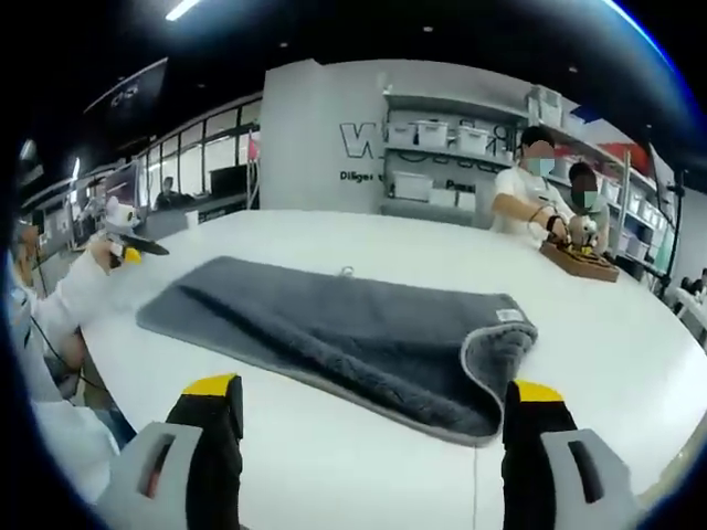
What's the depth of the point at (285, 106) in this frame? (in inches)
Approx. 92.9 inches.
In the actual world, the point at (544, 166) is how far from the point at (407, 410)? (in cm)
Approx. 136.5 centimetres.
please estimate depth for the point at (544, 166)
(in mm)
Approx. 891 millimetres.
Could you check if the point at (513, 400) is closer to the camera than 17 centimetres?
Yes.
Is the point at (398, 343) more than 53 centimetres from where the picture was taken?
No.
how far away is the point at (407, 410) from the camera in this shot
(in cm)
Approx. 20.2 centimetres.
